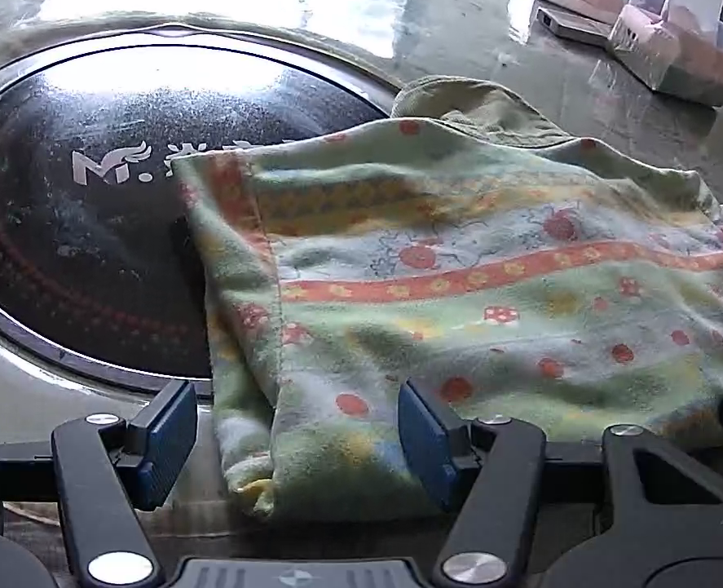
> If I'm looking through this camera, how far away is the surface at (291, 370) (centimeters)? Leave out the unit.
16.7
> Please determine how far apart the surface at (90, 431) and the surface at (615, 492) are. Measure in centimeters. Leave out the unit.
8.4
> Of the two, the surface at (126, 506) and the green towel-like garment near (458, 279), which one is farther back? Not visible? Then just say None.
green towel-like garment near (458, 279)
